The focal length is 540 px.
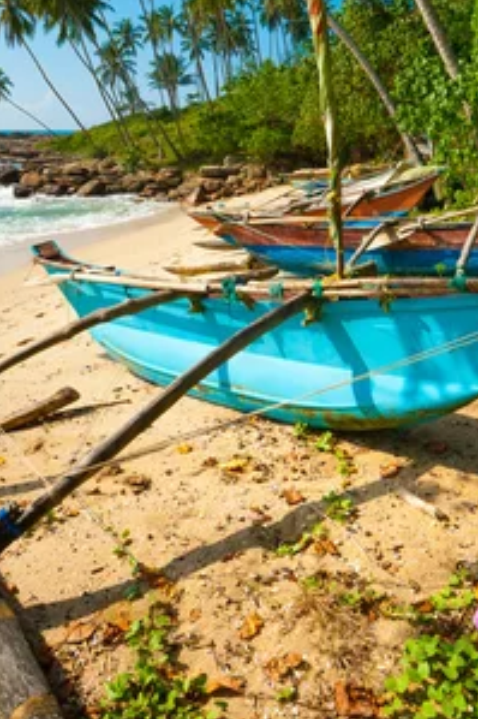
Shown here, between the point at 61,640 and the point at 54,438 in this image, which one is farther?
the point at 54,438

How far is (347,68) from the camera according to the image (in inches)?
821

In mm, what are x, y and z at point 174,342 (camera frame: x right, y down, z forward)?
(-614, -231, 5224)

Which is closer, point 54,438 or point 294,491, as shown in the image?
point 294,491

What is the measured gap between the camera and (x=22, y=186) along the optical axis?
105 ft

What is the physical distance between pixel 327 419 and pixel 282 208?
7.20 meters

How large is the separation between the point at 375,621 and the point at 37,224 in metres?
21.7

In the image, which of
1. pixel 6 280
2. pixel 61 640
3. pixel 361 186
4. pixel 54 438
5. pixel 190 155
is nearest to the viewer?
pixel 61 640

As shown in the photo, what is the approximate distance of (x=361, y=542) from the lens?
3.64m

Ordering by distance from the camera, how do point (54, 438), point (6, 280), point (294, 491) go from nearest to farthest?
1. point (294, 491)
2. point (54, 438)
3. point (6, 280)

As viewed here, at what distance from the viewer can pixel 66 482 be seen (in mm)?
3296

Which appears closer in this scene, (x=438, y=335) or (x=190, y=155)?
(x=438, y=335)

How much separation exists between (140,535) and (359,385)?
1.87m

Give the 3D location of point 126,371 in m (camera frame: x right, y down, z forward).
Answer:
(-1.30, 0.05, 6.43)

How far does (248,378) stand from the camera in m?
4.82

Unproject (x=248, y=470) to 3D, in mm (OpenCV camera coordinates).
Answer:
(79, 778, 4442)

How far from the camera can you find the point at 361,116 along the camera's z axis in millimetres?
20989

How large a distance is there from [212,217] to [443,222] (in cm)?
425

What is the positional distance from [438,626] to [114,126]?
5851cm

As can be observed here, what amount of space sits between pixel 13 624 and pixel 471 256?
6.40 m

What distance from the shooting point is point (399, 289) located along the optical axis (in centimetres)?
365

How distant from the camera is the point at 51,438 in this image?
17.0 feet

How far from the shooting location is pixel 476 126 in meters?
9.16
